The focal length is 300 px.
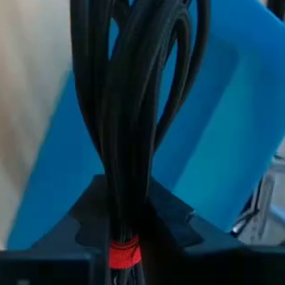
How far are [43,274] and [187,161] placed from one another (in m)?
0.28

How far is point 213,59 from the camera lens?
0.27 meters

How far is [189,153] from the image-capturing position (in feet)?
1.02

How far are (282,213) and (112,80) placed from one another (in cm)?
315.0

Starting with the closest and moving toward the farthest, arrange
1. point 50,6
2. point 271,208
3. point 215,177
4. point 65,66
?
point 50,6
point 65,66
point 215,177
point 271,208

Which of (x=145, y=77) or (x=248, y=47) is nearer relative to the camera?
(x=145, y=77)

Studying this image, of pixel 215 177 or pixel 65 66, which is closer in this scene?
pixel 65 66

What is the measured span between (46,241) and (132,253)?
3.9cm

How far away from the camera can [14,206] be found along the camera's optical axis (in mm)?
213

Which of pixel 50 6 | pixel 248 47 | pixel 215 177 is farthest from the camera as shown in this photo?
pixel 215 177

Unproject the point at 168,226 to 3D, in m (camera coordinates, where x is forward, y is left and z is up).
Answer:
(0.073, -0.006, -0.020)

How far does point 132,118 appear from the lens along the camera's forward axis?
7.7cm

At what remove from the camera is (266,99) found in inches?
10.83

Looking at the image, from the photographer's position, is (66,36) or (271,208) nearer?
(66,36)

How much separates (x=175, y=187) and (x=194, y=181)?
0.067 ft

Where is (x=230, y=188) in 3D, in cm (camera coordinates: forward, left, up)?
(29.1, -7.9, -4.2)

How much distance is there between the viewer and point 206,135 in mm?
306

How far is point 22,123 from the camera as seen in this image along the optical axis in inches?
7.46

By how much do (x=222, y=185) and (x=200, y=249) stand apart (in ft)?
0.80

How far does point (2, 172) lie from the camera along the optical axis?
0.20 m

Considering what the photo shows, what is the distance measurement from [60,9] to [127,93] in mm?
128

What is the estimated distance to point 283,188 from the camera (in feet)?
9.88

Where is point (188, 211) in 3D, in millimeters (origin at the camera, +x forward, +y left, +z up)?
(81, -11, -18)
